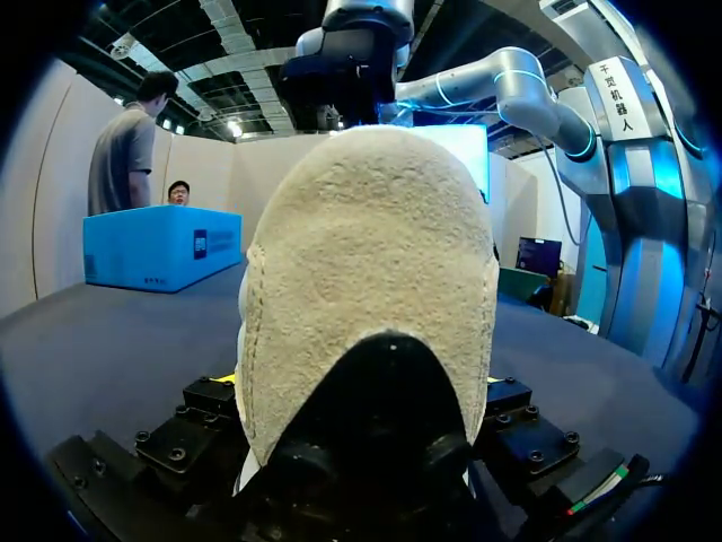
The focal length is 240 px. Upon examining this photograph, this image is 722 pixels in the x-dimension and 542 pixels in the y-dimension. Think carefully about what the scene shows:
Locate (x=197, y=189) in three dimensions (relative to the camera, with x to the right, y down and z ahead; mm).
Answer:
(-1710, -923, 1991)

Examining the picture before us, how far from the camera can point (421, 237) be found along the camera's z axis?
0.07m

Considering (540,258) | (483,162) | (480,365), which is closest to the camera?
(480,365)

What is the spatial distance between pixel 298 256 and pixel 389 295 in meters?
0.03

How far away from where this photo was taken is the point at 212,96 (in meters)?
3.01

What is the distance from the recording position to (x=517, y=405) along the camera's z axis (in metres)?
0.07

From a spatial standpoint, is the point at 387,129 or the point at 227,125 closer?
the point at 387,129

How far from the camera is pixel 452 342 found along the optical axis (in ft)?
0.20

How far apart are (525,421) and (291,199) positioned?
0.386ft

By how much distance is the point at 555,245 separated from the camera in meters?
1.71

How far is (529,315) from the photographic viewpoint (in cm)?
32.1

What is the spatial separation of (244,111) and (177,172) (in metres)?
2.99

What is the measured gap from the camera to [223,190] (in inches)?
87.69

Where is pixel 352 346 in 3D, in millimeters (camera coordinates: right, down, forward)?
(-2, 18, 59)

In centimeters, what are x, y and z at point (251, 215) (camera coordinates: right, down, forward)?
(-114.7, -64.7, 229.5)

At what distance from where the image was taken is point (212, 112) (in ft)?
11.24

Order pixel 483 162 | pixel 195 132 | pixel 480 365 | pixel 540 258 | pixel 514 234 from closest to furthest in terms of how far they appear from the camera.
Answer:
pixel 480 365
pixel 483 162
pixel 540 258
pixel 514 234
pixel 195 132

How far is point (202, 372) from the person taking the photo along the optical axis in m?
0.14

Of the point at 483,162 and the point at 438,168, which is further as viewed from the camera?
the point at 483,162

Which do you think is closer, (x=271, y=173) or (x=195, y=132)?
(x=271, y=173)

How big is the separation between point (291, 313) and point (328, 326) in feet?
0.04

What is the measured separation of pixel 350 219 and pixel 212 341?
196mm

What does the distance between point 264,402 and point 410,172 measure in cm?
8.0
